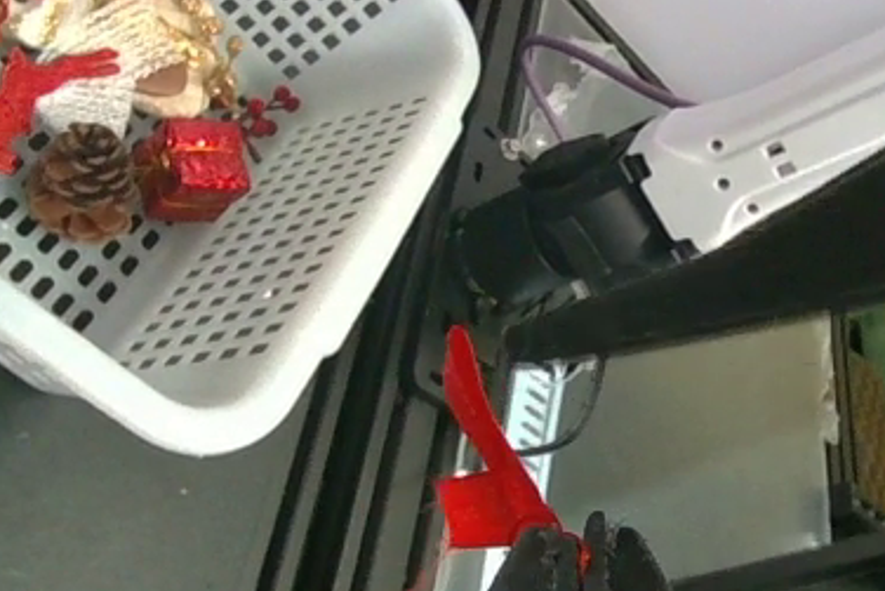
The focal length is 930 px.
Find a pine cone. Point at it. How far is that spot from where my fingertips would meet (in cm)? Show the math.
Where the fingertips would meet: pixel (588, 575), depth ≈ 9.6 cm
Pine cone: pixel (83, 189), depth ≈ 33.7 cm
Forward = object depth - fingertip depth = 33.7 - 9.6 = 24.1 cm
Right of the fingertips ≈ -18.3 cm
Down from the fingertips ≈ -5.7 cm
Distance = sqrt(forward^2 + right^2 + down^2) = sqrt(24.1^2 + (-18.3)^2 + (-5.7)^2) = 30.8 cm
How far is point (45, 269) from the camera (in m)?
0.351
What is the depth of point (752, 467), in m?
0.758
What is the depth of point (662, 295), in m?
0.110
